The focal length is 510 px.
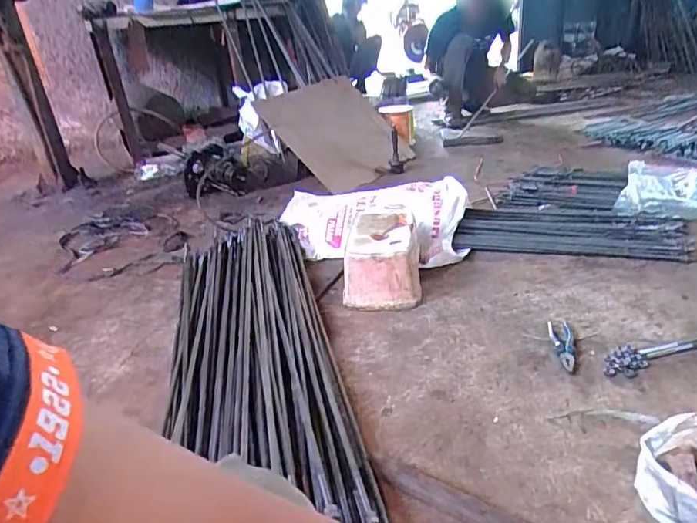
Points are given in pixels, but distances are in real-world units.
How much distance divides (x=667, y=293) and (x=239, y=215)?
4.780 ft

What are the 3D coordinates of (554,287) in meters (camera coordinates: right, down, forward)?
(0.563, 0.071, 1.362)

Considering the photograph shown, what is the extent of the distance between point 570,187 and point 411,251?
898 millimetres

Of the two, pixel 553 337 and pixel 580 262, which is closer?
pixel 553 337

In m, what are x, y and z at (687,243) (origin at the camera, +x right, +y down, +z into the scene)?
(0.971, -0.052, 1.405)

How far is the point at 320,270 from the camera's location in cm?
157.0

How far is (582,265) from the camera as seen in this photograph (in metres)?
1.441

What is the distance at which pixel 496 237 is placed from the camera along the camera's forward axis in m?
1.573

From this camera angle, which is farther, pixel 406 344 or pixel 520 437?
pixel 406 344

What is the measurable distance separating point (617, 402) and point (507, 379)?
0.209 meters

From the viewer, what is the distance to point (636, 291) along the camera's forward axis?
129.7cm

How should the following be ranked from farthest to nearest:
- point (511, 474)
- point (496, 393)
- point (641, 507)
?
point (496, 393), point (511, 474), point (641, 507)

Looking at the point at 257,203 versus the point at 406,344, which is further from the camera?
the point at 257,203

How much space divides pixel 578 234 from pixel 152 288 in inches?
52.63

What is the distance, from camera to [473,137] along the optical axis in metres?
2.595

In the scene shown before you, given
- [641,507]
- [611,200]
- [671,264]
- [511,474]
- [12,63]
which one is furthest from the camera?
[12,63]

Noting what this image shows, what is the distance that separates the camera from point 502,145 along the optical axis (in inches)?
96.90

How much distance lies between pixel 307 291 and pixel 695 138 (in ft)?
6.394

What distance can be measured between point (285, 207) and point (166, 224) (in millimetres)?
521

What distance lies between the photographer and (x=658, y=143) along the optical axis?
2.258 meters

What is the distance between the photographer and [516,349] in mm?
1127

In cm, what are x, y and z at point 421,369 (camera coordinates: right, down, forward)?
(16.0, 23.6, 111.3)

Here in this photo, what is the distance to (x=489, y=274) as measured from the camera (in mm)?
1435
